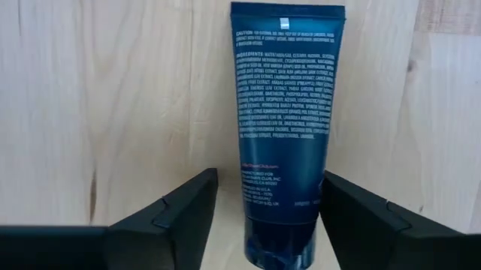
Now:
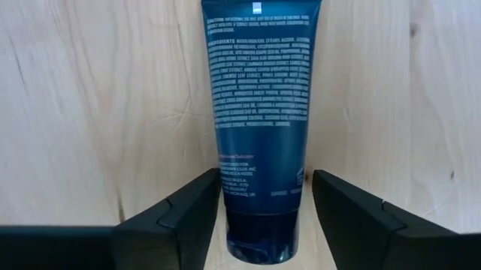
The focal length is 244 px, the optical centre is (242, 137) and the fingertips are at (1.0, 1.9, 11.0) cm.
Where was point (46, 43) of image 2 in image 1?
out of view
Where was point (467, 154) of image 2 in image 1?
[438, 191]
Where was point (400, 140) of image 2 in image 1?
[381, 167]
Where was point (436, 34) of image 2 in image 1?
[430, 74]
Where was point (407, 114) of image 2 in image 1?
[392, 143]
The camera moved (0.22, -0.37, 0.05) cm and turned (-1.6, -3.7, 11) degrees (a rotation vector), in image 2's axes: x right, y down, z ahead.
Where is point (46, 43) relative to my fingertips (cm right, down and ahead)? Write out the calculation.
Match in image 1: out of view, so can't triangulate
Depth ≈ 9.5 cm
Right of the camera = (x − centre x) × depth / focal length = (46 − 242) × 9.5 / 244 = -7.6 cm
Down from the camera = (y − centre y) × depth / focal length = (43 − 137) × 9.5 / 244 = -3.7 cm
From the fingertips = (right, down, depth) − fingertips = (-7.6, -3.7, 9.5) − (1.0, 1.9, 11.0) = (-8.6, -5.6, -1.5) cm
Would the fingertips close on that exact spot? no
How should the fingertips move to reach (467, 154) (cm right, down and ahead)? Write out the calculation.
Match in image 1: (438, 191)
Lens distortion: small
Corrected for the turn = (438, 191) rotated by (1.6, 3.7, -11) degrees = (471, 145)
Shift in y = 145 − 154 = -9 px, too small to triangulate
Depth ≈ 10.8 cm
Right of the camera ≈ 10.1 cm
Down from the camera ≈ 0.7 cm
From the fingertips = (right, down, depth) − fingertips = (10.1, 0.7, 10.8) − (1.0, 1.9, 11.0) = (9.1, -1.2, -0.2) cm
Would the fingertips close on that exact spot? no
